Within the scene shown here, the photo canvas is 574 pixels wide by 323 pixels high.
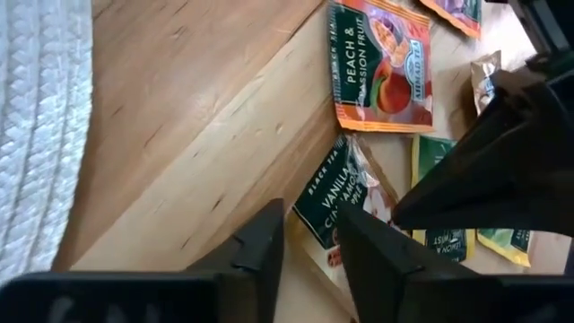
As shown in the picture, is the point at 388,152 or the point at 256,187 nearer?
the point at 256,187

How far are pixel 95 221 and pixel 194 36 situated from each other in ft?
0.202

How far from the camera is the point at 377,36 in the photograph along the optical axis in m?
0.132

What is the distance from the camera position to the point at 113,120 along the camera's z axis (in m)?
0.080

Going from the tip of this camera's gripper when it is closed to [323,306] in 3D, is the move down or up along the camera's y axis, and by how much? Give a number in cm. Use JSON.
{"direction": "down", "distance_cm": 4.0}

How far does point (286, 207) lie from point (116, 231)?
56 millimetres

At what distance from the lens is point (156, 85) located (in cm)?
8.6

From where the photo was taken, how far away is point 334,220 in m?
0.119

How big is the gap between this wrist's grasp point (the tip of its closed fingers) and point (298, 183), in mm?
14

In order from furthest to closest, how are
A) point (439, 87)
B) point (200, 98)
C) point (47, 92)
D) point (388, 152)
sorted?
point (439, 87), point (388, 152), point (200, 98), point (47, 92)

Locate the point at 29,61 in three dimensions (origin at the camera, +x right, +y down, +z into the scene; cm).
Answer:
(-6.3, -2.5, 6.9)

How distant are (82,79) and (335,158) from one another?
0.090m

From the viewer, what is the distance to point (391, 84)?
137 millimetres

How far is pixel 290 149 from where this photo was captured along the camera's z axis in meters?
0.111

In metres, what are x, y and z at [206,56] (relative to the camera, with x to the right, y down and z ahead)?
(-0.027, -0.035, 0.094)

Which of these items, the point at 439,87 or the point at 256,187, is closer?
the point at 256,187

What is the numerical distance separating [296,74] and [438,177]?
0.244 ft

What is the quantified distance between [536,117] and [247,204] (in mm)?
99

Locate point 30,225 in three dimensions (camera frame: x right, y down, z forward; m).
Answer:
(-0.063, 0.015, 0.069)

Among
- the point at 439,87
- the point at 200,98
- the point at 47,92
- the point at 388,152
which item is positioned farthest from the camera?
the point at 439,87

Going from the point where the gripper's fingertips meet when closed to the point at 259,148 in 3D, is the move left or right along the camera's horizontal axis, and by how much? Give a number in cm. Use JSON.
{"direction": "left", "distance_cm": 2.1}

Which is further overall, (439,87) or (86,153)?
(439,87)

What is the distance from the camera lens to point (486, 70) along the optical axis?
0.188m

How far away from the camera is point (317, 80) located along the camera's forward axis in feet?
0.387

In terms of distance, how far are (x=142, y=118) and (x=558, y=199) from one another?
0.459 feet

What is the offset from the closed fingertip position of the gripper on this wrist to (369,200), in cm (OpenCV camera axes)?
(2.6, -0.2, 2.2)

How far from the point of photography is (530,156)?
3.91 inches
